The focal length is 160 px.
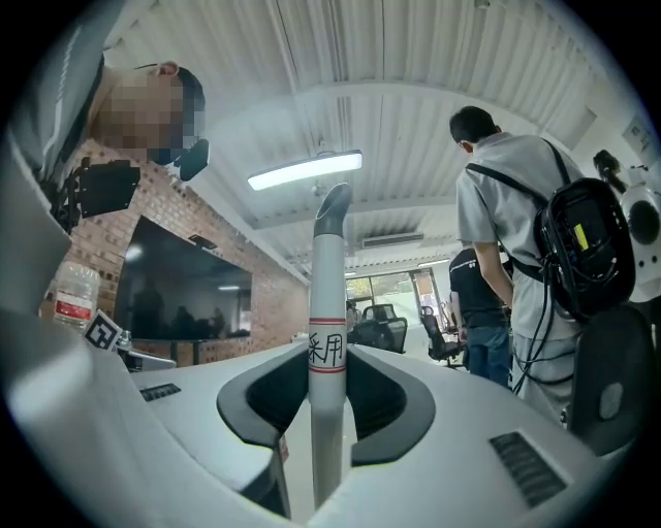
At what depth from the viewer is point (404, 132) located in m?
1.497

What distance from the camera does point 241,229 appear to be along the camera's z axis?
2.351 meters

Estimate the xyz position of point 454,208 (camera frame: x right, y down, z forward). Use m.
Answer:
(2.860, -1.219, 2.897)

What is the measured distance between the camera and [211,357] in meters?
1.336

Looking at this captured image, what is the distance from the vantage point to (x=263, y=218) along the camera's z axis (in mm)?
2859

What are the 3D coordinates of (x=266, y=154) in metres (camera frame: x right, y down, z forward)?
(-0.811, -1.379, 1.667)

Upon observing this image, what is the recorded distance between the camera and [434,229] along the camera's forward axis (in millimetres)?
3744

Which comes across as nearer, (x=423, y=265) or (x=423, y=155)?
(x=423, y=155)

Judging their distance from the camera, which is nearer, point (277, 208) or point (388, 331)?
point (388, 331)

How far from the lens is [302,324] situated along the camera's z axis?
4.691m

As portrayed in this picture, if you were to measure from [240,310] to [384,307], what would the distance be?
4.894ft

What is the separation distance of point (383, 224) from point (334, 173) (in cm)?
182.3

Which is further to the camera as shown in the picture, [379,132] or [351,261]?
[351,261]

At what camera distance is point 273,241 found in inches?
145.16

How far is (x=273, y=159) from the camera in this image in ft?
5.765

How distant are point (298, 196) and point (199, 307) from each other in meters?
2.133

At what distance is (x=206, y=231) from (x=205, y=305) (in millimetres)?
1043
